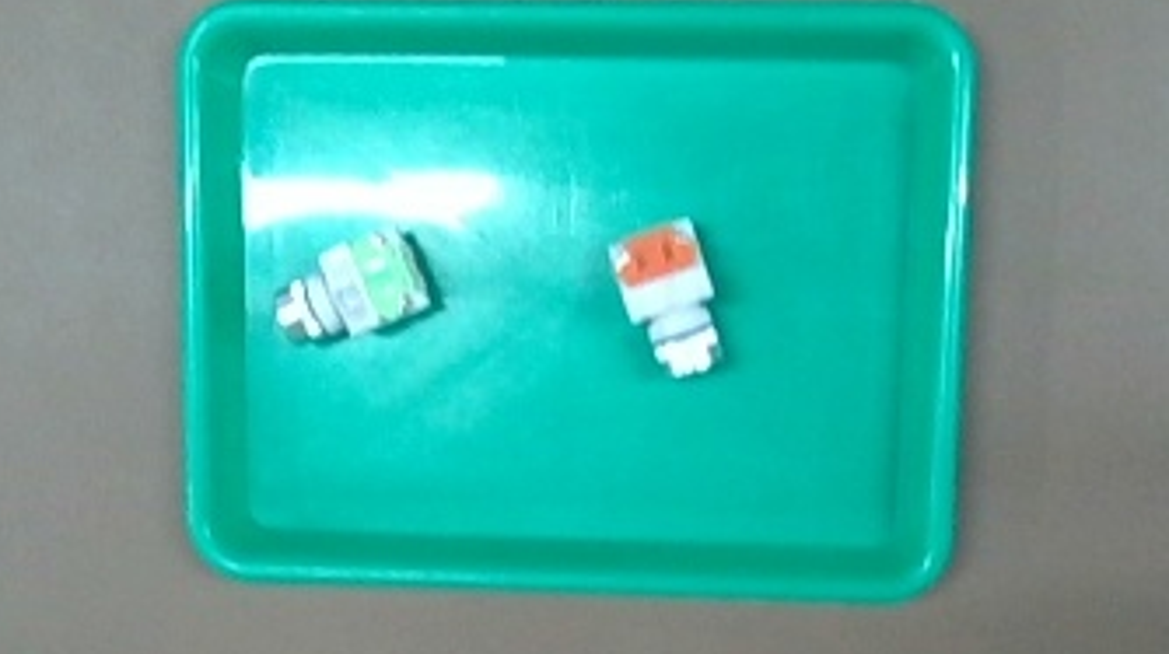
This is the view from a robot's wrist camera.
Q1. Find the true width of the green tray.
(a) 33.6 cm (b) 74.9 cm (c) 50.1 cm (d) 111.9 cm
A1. (a) 33.6 cm

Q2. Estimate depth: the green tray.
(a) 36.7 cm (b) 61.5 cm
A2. (b) 61.5 cm

